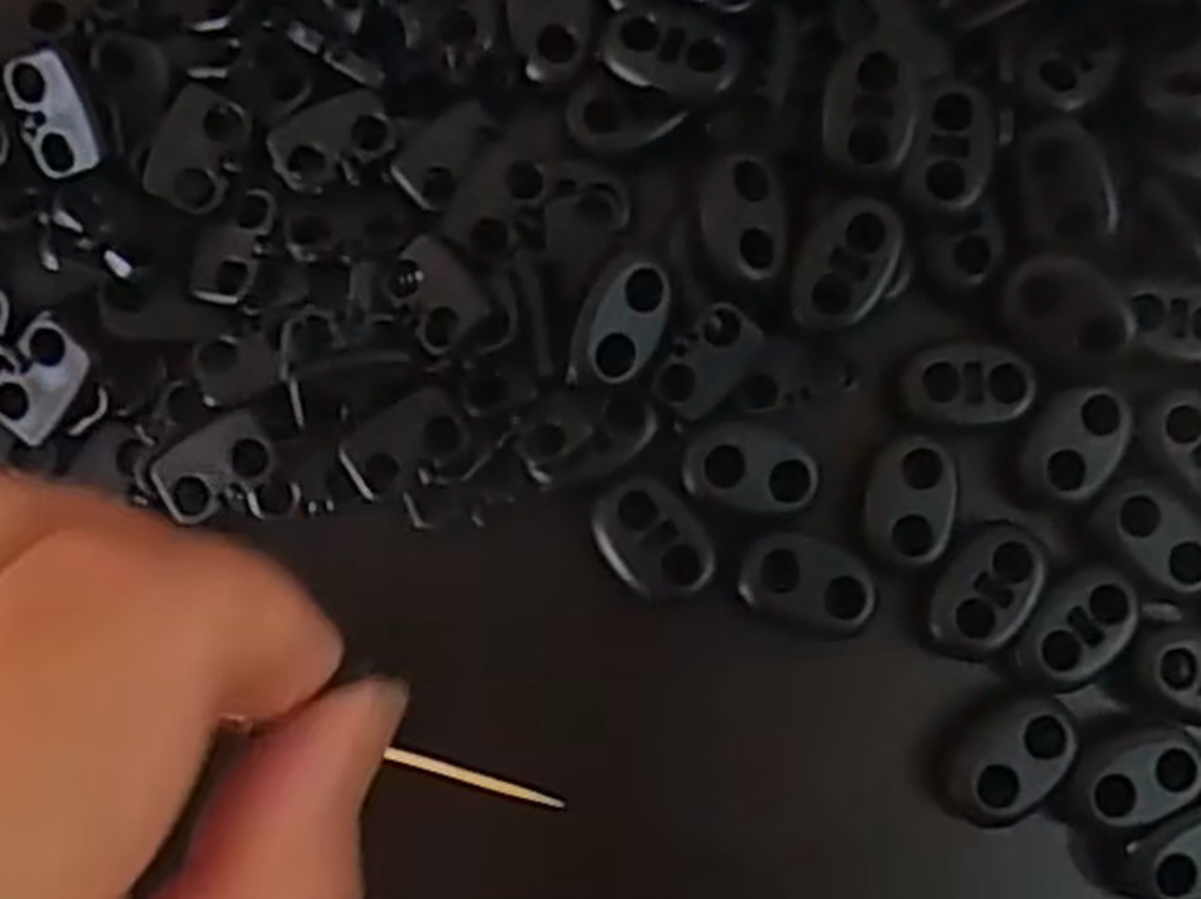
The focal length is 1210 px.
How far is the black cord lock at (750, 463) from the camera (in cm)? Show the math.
Opposite edges: (686, 449), (816, 488)
Actual span ≈ 2.0 cm
Span in pixels = √((816 - 686)² + (488 - 449)²) = 136 px
Distance from the camera = focal length × actual span / span in pixels = 1210 × 2.0 / 136 = 17.8 cm
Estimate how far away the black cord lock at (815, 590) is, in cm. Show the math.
Opposite edges: (742, 561), (875, 604)
Actual span ≈ 2.0 cm
Span in pixels = √((875 - 742)² + (604 - 561)²) = 140 px
Distance from the camera = focal length × actual span / span in pixels = 1210 × 2.0 / 140 = 17.3 cm
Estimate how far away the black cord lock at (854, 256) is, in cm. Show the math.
Opposite edges: (875, 199), (816, 329)
Actual span ≈ 2.1 cm
Span in pixels = √((875 - 816)² + (329 - 199)²) = 143 px
Distance from the camera = focal length × actual span / span in pixels = 1210 × 2.1 / 143 = 17.8 cm
